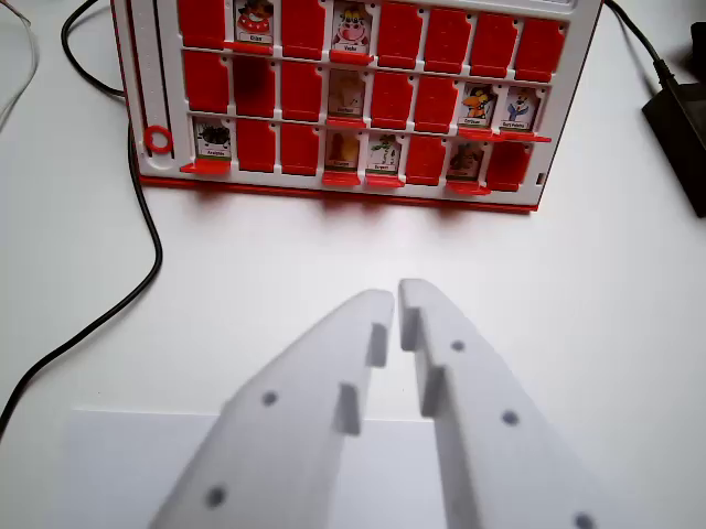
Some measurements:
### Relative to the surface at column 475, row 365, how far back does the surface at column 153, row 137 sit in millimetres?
approximately 200 mm

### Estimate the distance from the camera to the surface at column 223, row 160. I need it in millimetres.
approximately 289 mm

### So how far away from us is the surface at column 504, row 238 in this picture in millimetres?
approximately 309 mm

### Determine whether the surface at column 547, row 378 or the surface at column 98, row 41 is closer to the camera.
the surface at column 547, row 378

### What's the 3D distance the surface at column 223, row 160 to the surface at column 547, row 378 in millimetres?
approximately 286 mm

